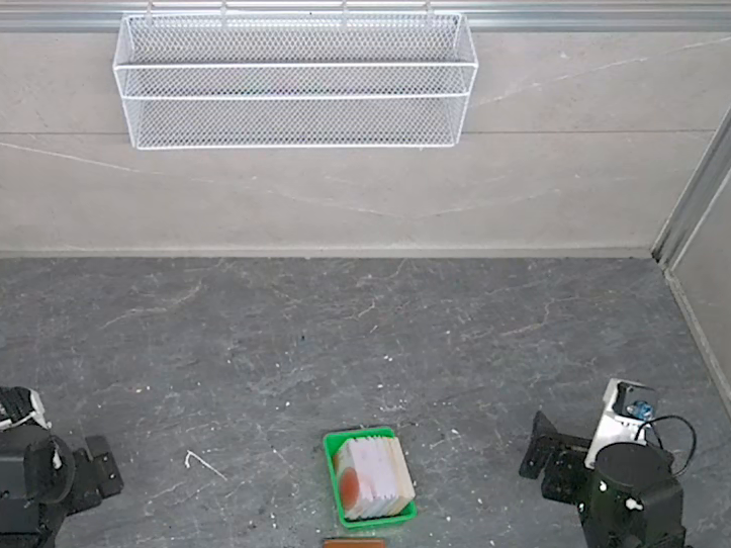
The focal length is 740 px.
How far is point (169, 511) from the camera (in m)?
0.943
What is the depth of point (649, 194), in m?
1.183
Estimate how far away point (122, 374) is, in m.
1.083
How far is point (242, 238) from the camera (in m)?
1.242
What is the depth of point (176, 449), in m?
1.005
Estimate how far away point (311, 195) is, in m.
1.180
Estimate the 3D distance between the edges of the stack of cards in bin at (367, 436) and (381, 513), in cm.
9.6
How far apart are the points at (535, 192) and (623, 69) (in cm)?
22.9
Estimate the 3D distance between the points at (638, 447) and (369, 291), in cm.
59.0
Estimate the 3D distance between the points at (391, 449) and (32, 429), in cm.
45.9
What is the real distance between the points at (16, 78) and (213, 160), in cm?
29.8
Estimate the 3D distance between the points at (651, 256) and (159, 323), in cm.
84.5
